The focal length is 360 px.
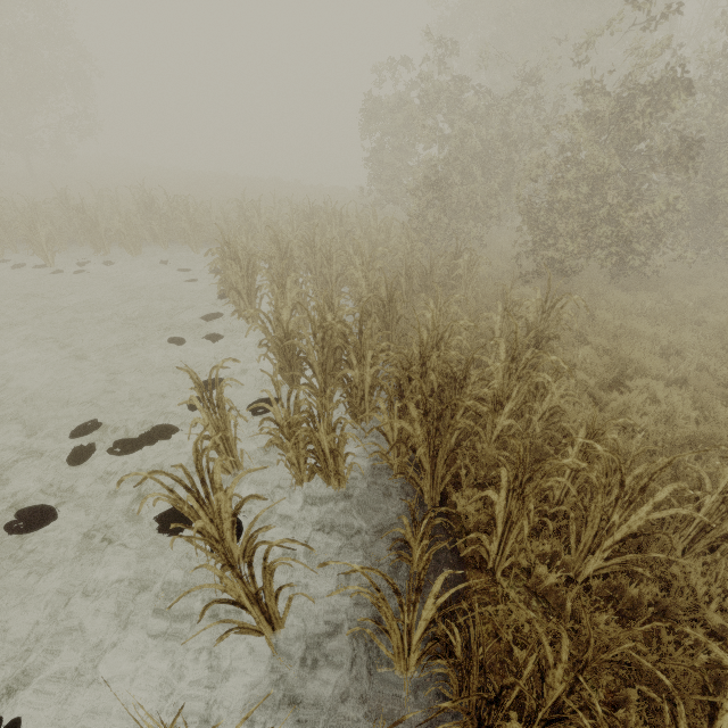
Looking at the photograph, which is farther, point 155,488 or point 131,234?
point 131,234

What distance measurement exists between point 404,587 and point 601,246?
10.1m

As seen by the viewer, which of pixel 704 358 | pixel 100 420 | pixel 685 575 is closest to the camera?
pixel 685 575

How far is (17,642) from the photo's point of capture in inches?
140

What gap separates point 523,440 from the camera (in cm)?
486

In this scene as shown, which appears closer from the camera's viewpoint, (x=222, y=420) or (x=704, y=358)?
(x=222, y=420)

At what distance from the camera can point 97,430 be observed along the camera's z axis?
596 centimetres

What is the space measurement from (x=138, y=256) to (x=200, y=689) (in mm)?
13454

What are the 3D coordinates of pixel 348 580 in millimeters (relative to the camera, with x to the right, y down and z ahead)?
(-164, 2317, 3893)

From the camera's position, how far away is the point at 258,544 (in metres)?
2.63

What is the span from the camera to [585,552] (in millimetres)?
3605

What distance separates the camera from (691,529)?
3.62 meters

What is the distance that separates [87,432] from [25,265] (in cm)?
994

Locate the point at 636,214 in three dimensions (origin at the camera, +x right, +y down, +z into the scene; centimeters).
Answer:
(615, -338, 822)

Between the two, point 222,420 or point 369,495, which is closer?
point 222,420

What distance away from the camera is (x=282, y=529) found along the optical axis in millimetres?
4457

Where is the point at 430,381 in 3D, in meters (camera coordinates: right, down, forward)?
(0.82, 0.22, 4.50)

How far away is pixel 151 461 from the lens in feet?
17.9

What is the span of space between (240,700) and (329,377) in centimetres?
384

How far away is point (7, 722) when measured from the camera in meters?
3.09

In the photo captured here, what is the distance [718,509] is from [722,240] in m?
10.4

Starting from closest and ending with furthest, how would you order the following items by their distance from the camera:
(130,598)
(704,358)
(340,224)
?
(130,598)
(704,358)
(340,224)
